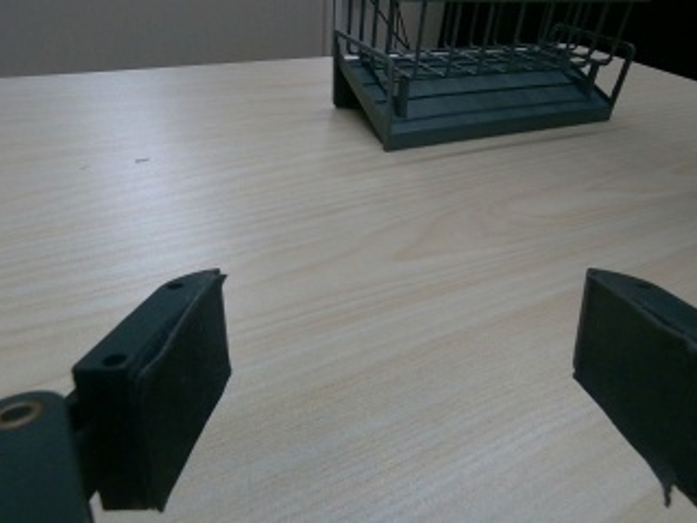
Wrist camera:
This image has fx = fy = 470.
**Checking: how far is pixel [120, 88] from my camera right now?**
about 42.9 cm

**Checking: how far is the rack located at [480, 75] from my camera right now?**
about 40.9 cm

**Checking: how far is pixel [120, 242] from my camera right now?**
about 23.7 cm

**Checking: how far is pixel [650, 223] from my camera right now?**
about 29.9 cm

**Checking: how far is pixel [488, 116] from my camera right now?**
about 37.9 cm

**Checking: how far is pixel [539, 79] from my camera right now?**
about 42.4 cm

